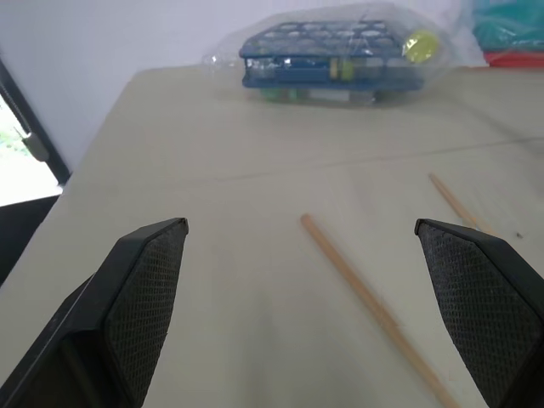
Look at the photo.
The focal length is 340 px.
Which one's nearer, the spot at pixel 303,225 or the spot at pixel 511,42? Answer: The spot at pixel 303,225 is closer to the camera.
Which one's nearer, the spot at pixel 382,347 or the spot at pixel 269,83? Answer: The spot at pixel 382,347 is closer to the camera.
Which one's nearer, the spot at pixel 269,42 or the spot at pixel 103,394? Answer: The spot at pixel 103,394 is closer to the camera.
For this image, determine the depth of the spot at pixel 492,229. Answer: Its depth is about 271 mm.
